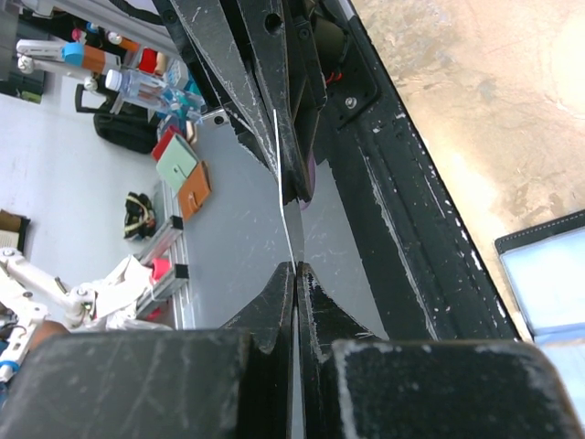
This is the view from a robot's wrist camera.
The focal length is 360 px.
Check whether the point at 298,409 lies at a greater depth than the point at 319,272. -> Nope.
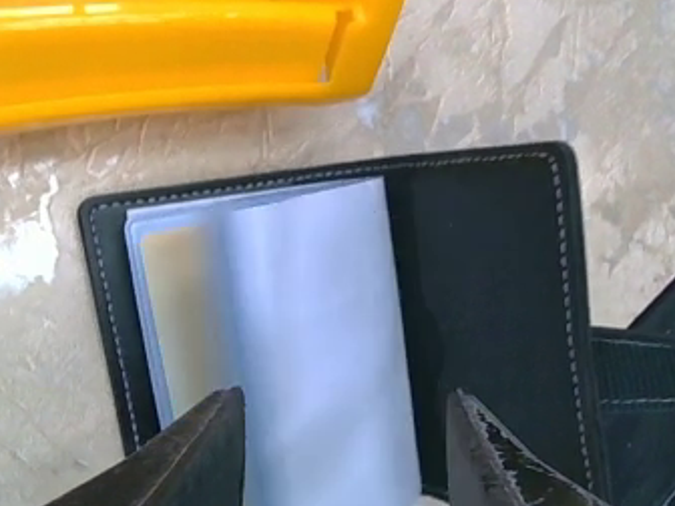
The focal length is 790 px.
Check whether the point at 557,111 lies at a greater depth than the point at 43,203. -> Yep.
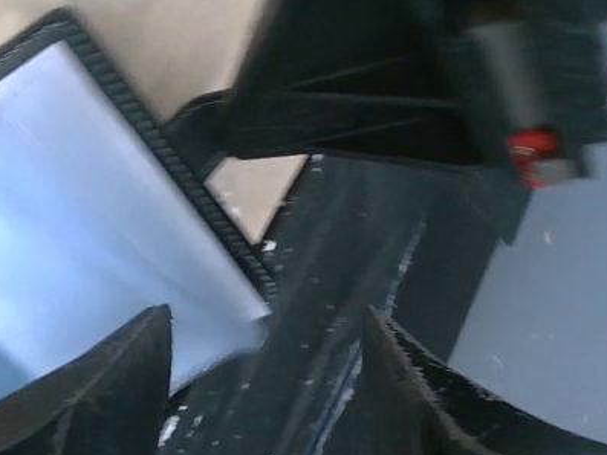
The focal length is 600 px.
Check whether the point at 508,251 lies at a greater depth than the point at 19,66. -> Yep.
